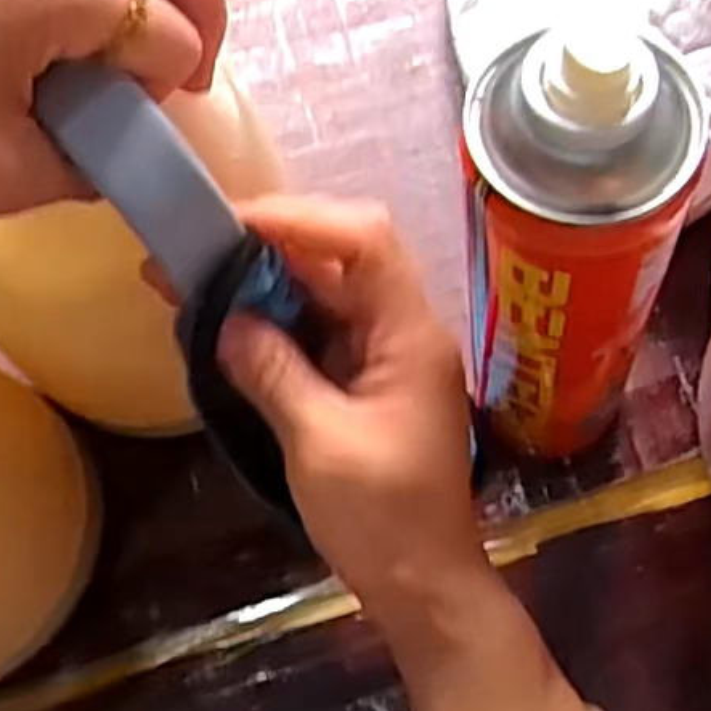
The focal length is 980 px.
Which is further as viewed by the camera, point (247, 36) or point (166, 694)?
point (247, 36)

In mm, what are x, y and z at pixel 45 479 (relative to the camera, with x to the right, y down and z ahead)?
(-122, 50, 406)

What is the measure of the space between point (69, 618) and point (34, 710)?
0.120ft

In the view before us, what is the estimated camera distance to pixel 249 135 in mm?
383

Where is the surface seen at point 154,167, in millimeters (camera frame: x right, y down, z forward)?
(-49, -47, 254)

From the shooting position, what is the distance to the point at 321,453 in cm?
28.9

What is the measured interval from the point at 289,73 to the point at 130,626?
283 millimetres

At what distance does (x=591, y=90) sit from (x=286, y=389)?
0.123 meters

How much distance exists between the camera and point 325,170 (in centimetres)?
48.9

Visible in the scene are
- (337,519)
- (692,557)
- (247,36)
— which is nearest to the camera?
(337,519)

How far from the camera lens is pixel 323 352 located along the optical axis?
0.332m

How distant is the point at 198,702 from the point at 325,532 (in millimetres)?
145

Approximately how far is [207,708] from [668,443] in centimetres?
22.2

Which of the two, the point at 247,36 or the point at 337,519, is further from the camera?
the point at 247,36

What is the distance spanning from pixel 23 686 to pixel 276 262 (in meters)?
0.226

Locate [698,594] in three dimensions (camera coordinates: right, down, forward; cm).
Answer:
(14.3, 10.0, 39.1)

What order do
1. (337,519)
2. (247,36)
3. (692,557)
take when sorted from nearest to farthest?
(337,519) → (692,557) → (247,36)

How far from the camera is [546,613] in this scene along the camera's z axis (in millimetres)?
401

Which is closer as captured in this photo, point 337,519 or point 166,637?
point 337,519

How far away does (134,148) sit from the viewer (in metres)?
0.250

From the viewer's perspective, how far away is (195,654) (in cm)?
41.0

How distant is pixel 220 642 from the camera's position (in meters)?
0.410

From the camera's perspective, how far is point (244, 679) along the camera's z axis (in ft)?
1.324
